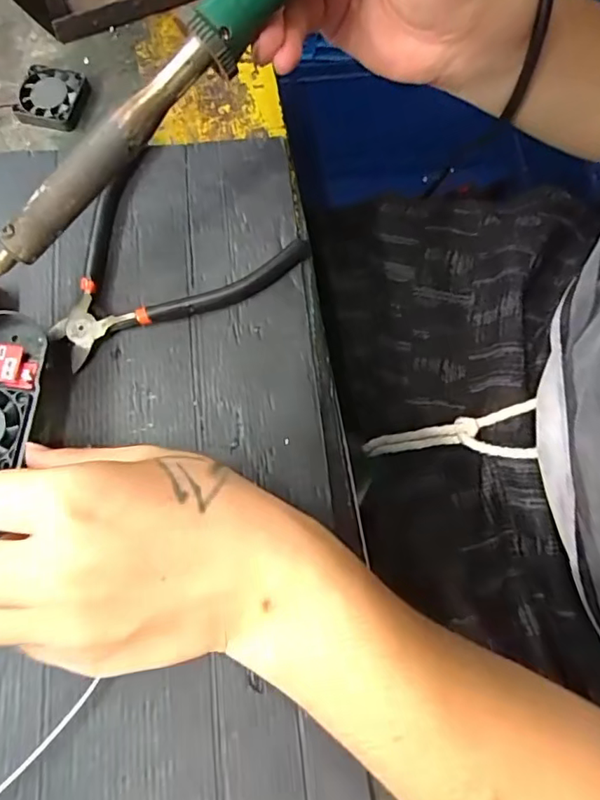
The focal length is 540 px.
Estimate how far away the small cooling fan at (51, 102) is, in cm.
35.9
